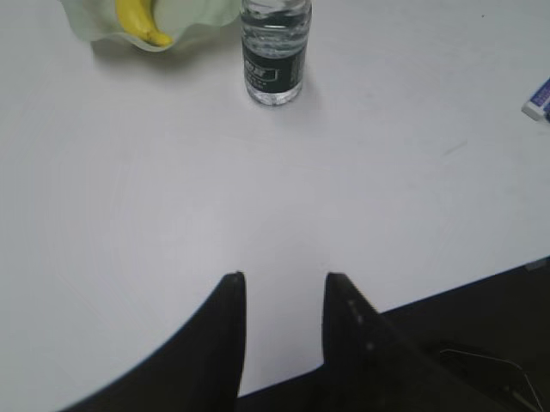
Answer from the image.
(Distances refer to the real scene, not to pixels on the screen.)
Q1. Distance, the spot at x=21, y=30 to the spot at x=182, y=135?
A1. Roughly 21.9 centimeters in a straight line.

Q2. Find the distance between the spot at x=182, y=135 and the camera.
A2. It's 41.7 centimeters away.

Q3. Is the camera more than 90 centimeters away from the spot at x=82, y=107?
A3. no

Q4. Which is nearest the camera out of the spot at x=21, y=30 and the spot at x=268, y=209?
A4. The spot at x=268, y=209 is closest.

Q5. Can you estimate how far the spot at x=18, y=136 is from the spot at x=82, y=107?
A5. About 6.4 centimeters.

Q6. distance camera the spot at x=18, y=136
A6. Roughly 41.1 centimeters from the viewpoint.

